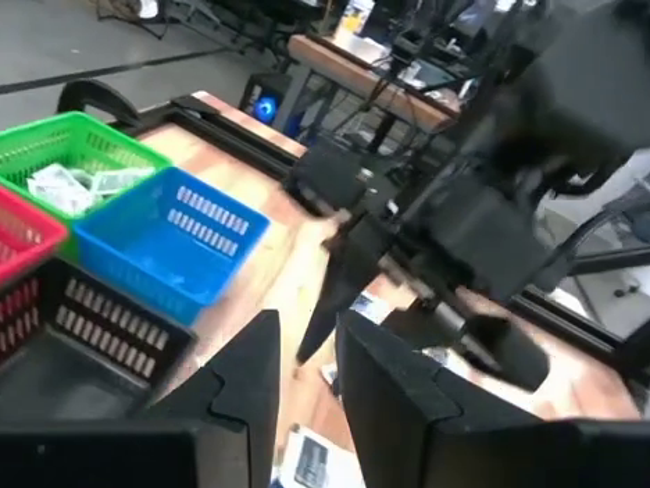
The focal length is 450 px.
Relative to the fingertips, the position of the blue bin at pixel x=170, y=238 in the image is higher.
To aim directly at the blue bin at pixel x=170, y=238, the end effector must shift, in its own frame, down.
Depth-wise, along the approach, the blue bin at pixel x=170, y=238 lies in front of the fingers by 32.0 cm.
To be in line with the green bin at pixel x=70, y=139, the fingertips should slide 20.8 cm to the left.
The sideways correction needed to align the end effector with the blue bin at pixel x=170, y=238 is 10.8 cm to the left.
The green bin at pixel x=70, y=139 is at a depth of 44.2 cm.
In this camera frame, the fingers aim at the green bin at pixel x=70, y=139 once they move up.
